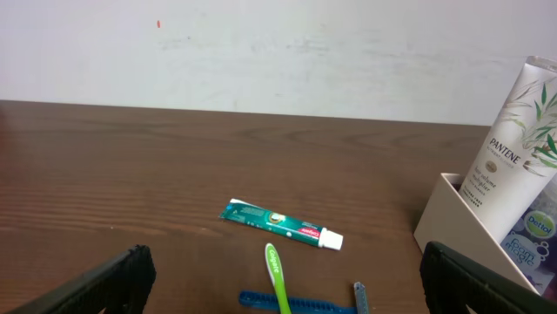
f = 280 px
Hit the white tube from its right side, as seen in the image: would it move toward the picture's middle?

Yes.

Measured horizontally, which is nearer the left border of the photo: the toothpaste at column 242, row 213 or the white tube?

The toothpaste.

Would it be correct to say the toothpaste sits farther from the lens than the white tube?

Yes.

